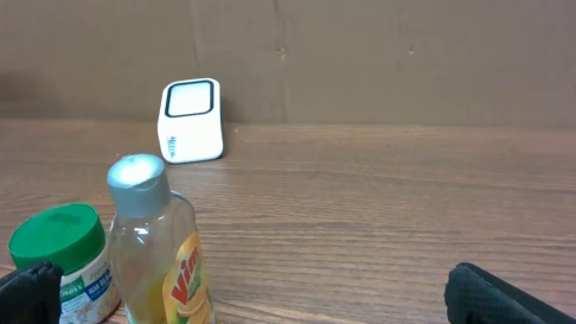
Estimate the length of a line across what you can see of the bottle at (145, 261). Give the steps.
True size ~ 5.2 cm
Opposite edges: (111, 270), (200, 248)
Size in the image = sqrt((200 - 111)**2 + (270 - 248)**2) = 92 px
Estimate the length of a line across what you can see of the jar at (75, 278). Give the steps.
True size ~ 10.1 cm
Opposite edges: (43, 213), (98, 323)
Size in the image = sqrt((98 - 43)**2 + (323 - 213)**2) = 123 px
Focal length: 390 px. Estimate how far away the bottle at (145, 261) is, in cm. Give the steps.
Depth = focal length * true size / size in the image = 390 * 5.2 / 92 = 22.0 cm
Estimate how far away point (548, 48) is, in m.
0.50
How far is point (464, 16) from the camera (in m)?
0.51
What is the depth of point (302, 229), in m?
0.40
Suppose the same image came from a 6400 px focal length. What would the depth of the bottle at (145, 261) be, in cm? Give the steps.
Depth = focal length * true size / size in the image = 6400 * 5.2 / 92 = 361.7 cm
